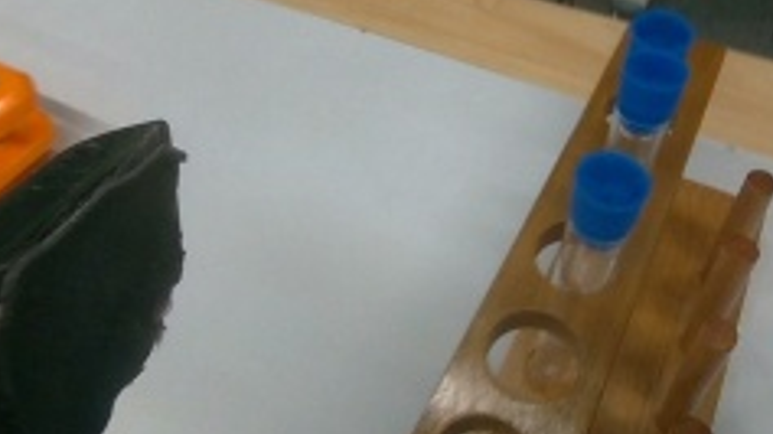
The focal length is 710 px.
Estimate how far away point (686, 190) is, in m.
0.288
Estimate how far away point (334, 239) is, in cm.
29.8
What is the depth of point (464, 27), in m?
0.432
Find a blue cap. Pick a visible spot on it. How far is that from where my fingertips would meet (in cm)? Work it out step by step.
Where the fingertips would meet: pixel (485, 167), depth ≈ 11.2 cm
Blue cap: pixel (611, 194), depth ≈ 15.2 cm
Forward = object depth − fingertip depth = 15.2 − 11.2 = 4.0 cm
Right of the fingertips ≈ 3.0 cm
Down from the fingertips ≈ 0.9 cm
Total distance = √(forward² + right² + down²) = √(4.0² + 3.0² + 0.9²) = 5.1 cm
